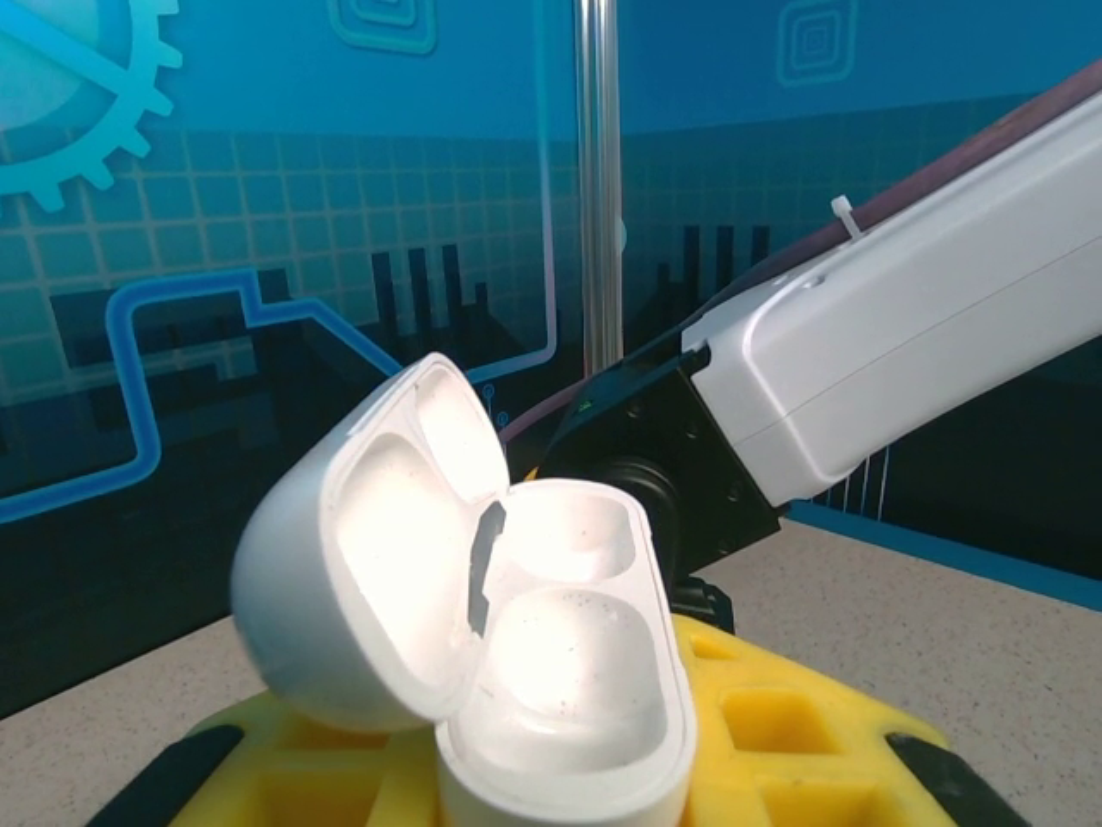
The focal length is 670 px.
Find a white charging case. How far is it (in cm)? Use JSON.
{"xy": [396, 610], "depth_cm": 5.4}
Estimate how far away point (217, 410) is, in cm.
56.4
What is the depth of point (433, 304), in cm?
70.8
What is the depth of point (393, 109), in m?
0.637
